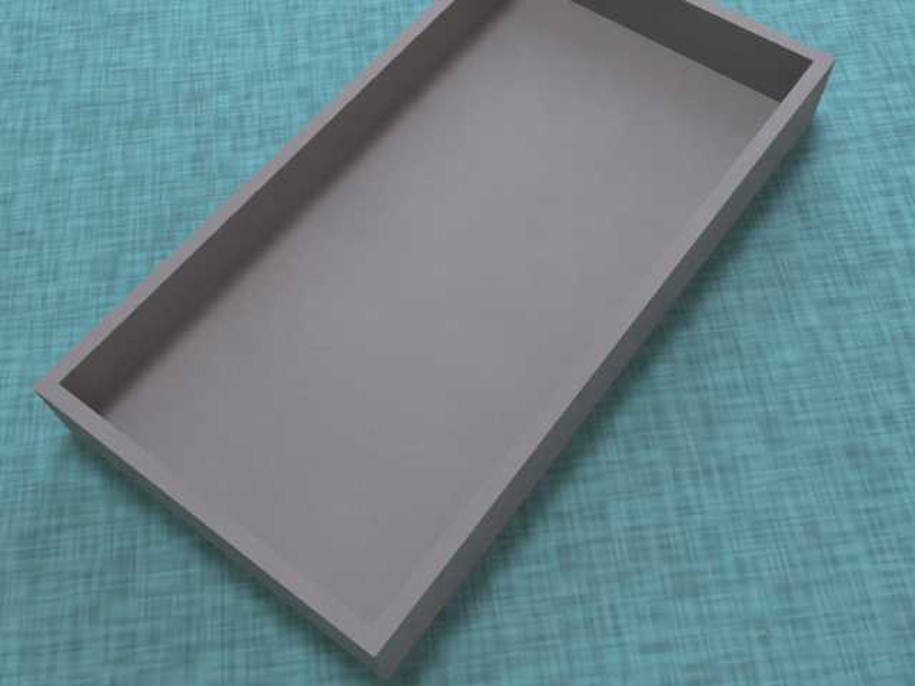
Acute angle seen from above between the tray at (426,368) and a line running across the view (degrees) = 53
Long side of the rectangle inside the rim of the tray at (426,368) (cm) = 20
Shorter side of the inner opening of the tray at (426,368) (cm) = 10
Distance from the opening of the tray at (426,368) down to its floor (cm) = 2
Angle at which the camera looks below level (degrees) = 61
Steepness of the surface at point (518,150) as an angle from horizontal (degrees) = 0
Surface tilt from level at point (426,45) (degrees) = 90
